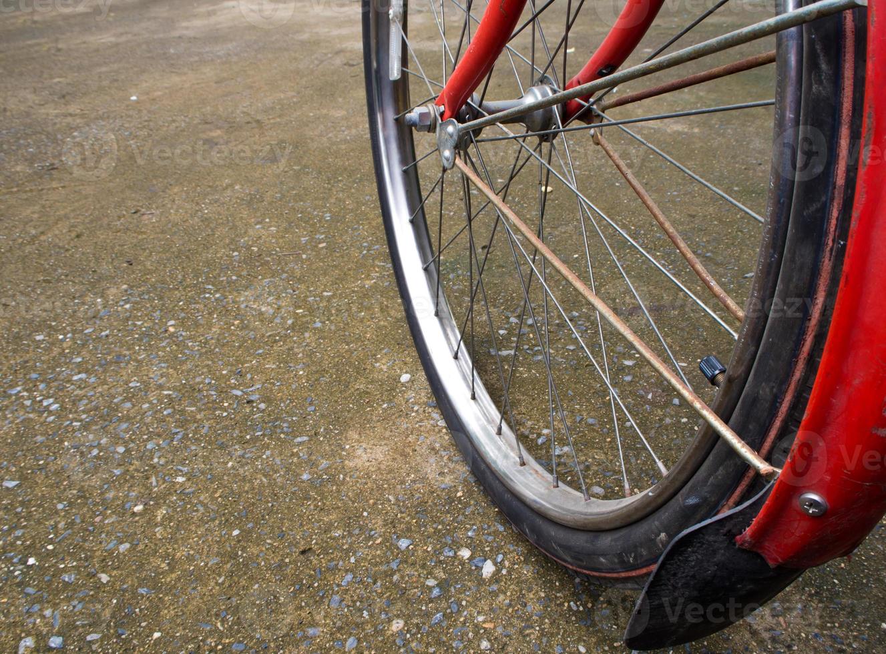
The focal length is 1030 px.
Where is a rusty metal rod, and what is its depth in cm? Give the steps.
Pixel: (623, 329)
Edges: (455, 159), (772, 478)
Apparent span = sqrt((772 - 455)^2 + (478 - 159)^2) = 450 px
Actual span ≈ 24.4 cm
Depth = focal length * actual span / apparent span = 1030 * 24.4 / 450 = 55.8 cm
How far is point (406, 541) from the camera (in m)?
0.75
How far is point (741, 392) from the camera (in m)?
0.51
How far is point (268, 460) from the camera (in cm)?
82.1
